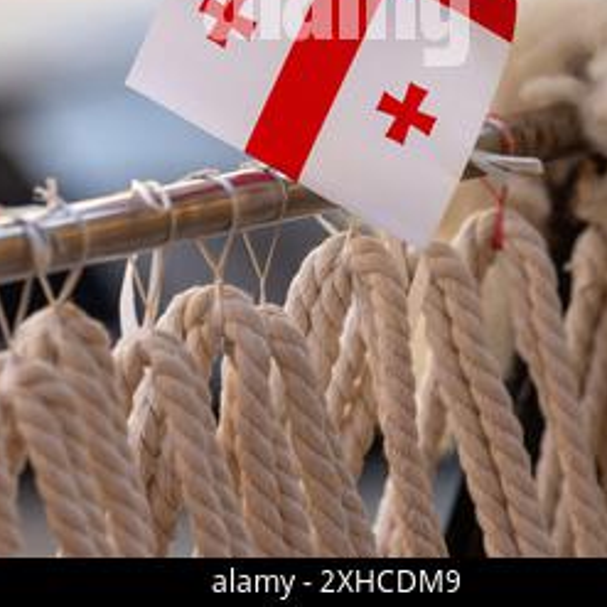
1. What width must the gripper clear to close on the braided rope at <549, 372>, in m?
0.02 m
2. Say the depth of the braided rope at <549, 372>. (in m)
1.61 m
